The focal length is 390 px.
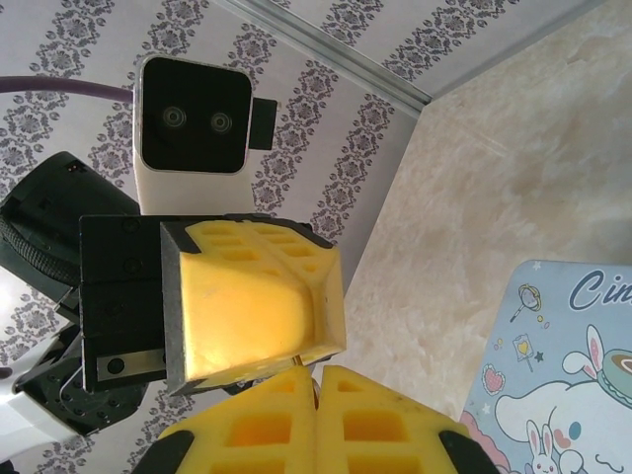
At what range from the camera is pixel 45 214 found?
19.6 cm

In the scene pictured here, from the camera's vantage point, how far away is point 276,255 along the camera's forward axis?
0.113 meters

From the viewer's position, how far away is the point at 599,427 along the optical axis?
17.0 cm

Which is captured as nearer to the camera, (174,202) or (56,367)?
(174,202)

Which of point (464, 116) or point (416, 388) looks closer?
point (416, 388)

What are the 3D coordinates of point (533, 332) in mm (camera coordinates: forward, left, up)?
(220, -124, -52)

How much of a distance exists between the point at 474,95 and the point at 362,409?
0.605 metres

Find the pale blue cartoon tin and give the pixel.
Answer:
[553, 346]

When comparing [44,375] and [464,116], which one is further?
[464,116]

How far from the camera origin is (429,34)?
2.009 ft

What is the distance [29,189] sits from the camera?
0.193m

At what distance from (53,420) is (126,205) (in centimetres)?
14.8

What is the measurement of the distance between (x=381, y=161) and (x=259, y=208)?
0.879 feet

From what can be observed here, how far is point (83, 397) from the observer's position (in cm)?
23.1

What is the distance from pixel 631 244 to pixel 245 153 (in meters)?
0.273

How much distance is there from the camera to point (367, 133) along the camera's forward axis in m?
0.787

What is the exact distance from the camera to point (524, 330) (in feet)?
0.744

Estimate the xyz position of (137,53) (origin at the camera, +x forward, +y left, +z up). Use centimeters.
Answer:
(67.0, 31.1, 32.6)
